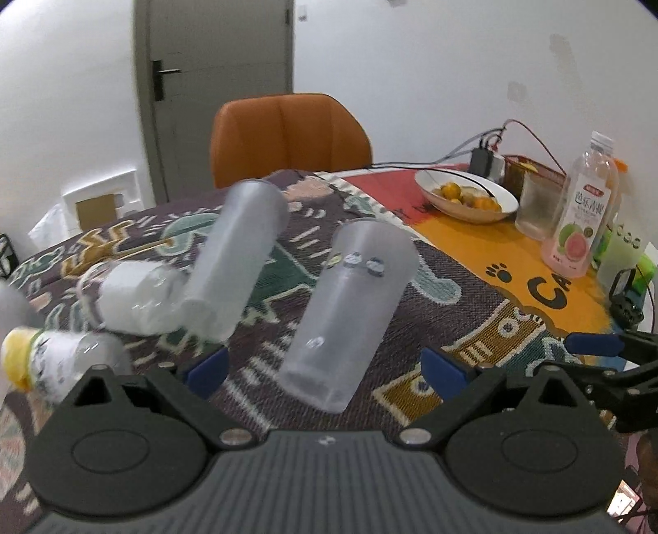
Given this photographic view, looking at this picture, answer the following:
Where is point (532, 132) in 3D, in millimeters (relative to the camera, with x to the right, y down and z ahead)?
(534, -366, 591)

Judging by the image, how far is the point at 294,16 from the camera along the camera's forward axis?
1.244 metres

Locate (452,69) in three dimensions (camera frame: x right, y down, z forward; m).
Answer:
(0.388, -0.625, 0.717)

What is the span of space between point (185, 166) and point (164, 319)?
4.996 feet

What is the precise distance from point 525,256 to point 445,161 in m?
0.610

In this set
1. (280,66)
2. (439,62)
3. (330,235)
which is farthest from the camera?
(280,66)

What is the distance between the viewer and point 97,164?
1182 mm

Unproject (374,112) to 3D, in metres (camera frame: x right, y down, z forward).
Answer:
(0.198, -0.652, 1.096)

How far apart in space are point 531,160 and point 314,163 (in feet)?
1.965

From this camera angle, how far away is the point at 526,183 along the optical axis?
0.419 m

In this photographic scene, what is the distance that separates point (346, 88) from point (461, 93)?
61.3 cm

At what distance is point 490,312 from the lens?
0.271 meters

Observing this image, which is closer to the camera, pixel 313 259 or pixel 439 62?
pixel 313 259

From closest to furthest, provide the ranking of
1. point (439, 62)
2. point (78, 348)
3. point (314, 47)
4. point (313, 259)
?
point (78, 348) < point (313, 259) < point (439, 62) < point (314, 47)

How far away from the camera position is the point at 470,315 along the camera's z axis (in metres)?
0.278

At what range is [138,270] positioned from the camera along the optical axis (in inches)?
9.12

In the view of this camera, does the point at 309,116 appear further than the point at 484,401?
Yes

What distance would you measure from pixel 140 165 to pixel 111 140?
0.226 meters

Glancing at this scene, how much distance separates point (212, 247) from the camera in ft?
0.862

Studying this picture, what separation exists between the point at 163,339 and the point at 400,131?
1.064 m

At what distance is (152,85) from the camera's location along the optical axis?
44.50 inches

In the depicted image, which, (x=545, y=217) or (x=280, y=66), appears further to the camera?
(x=280, y=66)

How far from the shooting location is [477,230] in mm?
448
